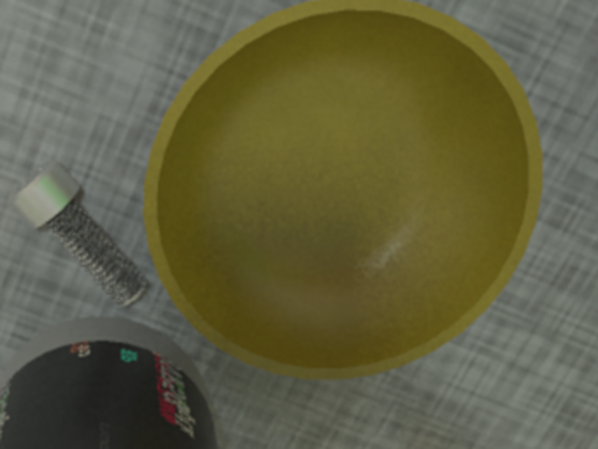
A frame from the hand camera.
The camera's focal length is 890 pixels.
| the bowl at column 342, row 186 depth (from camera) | 22.6 centimetres |
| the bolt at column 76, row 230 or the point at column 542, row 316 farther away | the point at column 542, row 316 |
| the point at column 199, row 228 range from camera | 21.5 centimetres |
